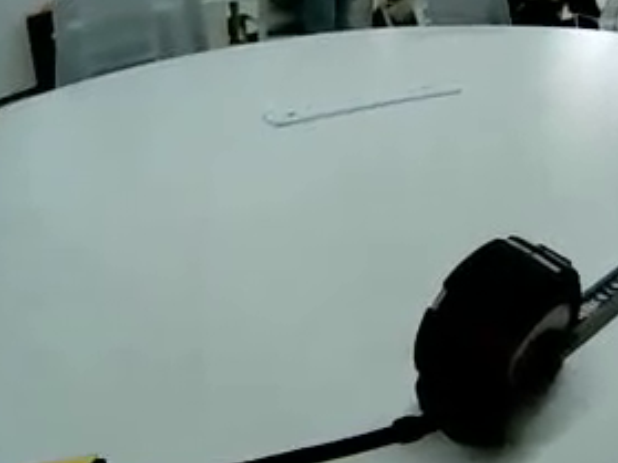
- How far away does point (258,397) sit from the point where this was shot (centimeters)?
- 23.8 cm.
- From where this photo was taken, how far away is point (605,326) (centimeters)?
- 24.9 cm.
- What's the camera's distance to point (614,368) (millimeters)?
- 220 mm.
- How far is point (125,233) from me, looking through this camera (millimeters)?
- 389 mm.
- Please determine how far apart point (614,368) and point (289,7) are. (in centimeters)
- 320.7 cm.
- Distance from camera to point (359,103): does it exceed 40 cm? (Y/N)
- Y.
